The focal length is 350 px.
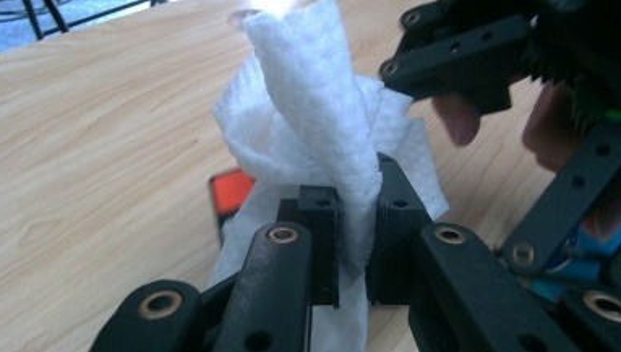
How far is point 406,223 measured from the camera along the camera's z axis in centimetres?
7.3

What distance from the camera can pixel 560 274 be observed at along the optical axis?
3.64 inches

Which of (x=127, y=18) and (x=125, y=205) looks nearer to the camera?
(x=125, y=205)

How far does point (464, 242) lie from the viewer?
67 mm

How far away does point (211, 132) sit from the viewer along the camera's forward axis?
9.80 inches

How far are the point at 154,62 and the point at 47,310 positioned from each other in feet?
0.676

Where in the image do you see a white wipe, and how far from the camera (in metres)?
(310, 96), 0.071 metres

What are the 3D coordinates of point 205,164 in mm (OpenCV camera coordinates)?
(-68, -7, 229)

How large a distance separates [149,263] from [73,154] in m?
0.100

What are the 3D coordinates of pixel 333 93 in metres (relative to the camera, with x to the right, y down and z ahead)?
(0.005, -0.017, 0.072)

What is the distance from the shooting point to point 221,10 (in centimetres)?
36.4

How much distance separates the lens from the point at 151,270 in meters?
0.182

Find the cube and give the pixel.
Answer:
[234, 192]

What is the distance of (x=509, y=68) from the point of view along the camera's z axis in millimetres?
120

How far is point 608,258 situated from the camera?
0.084 m

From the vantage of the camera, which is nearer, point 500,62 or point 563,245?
point 563,245

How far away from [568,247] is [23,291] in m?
0.224

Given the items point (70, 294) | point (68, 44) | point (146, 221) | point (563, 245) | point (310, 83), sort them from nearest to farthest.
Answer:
1. point (310, 83)
2. point (563, 245)
3. point (70, 294)
4. point (146, 221)
5. point (68, 44)

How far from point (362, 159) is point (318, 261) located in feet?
0.080
